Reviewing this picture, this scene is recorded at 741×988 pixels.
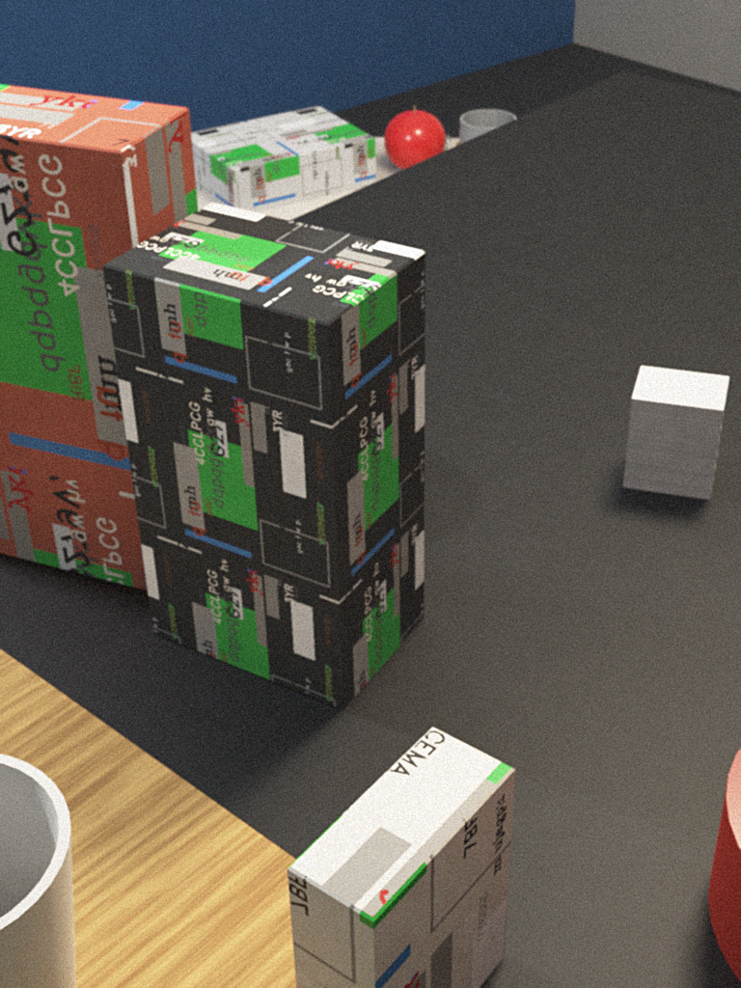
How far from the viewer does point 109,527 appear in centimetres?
59.5

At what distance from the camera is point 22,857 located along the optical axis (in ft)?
1.333

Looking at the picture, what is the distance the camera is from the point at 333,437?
0.472 meters

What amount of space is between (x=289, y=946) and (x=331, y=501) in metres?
0.150

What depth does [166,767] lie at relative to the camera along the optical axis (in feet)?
1.703

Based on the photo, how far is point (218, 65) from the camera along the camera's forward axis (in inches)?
133.73

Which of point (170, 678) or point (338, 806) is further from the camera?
point (170, 678)

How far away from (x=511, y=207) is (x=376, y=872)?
0.666 meters

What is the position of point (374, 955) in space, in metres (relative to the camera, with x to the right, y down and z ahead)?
(0.001, 0.121, 0.362)

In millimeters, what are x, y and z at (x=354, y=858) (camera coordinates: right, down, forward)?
(-4, 98, 371)

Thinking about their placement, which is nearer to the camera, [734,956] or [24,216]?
[734,956]

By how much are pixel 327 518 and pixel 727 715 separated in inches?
7.01

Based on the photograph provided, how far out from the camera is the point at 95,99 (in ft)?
1.760

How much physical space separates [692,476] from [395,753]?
22.1 cm

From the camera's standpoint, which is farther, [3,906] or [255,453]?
[255,453]

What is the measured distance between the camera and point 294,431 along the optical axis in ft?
1.573

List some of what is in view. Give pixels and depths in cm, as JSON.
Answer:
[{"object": "block", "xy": [674, 431], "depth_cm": 64.4}]

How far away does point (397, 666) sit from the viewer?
22.21 inches
